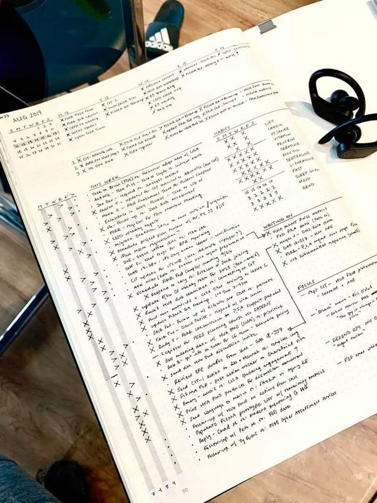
Prompt: width check, the black wireless earbud @ (x=337, y=98) vs 2 cm: is it wider
(Y/N)
Response: Y.

Prompt: Could you estimate how far the black wireless earbud @ (x=337, y=98) is from the camera?
Response: 51.3 cm.

